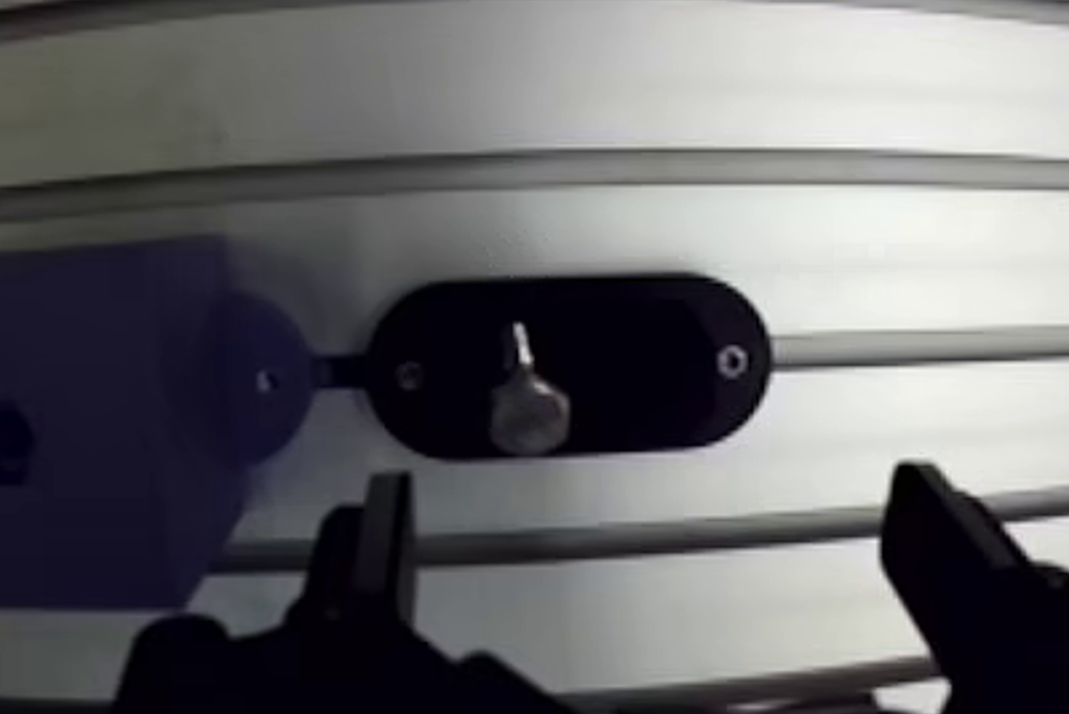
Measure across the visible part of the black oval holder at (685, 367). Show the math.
Physical size: about 10.5 cm
Edges: (359, 373), (770, 360)
Size in pixels = sqrt((770 - 359)^2 + (373 - 360)^2) = 411 px
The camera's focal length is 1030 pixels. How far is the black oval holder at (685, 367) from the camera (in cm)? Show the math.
Distance from the camera = focal length * physical size / size in pixels = 1030 * 10.5 / 411 = 26.3 cm
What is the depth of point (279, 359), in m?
0.256
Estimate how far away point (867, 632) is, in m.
0.284
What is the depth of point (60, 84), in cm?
25.1
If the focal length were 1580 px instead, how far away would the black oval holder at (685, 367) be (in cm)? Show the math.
Distance from the camera = focal length * physical size / size in pixels = 1580 * 10.5 / 411 = 40.4 cm
